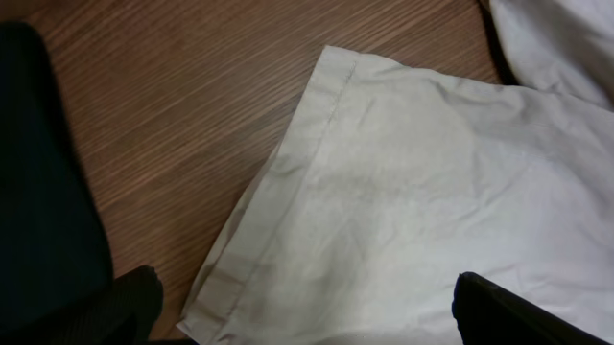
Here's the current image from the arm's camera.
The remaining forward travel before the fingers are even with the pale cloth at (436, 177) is 0.15 m.
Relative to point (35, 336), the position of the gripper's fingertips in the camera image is higher.
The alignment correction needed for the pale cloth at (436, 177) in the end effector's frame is 0.10 m right and 0.04 m down.
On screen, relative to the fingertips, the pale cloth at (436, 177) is higher.
